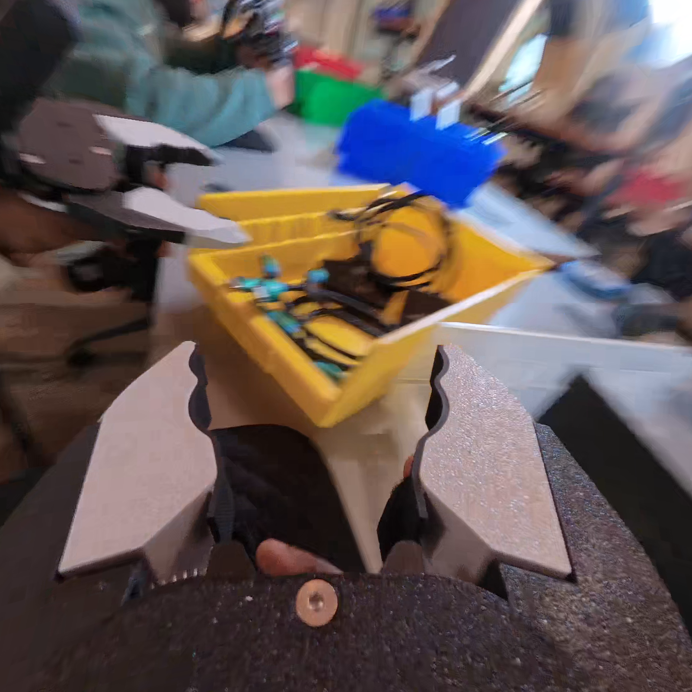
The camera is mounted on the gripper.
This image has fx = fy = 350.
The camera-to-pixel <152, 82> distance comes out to 19.4 inches.
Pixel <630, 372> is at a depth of 12.9 inches.
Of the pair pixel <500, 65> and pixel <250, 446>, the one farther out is pixel <500, 65>.
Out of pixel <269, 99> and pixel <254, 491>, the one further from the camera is pixel <269, 99>.
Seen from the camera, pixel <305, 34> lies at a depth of 187.7 inches.
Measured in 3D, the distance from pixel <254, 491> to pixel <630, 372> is 13.2 inches.
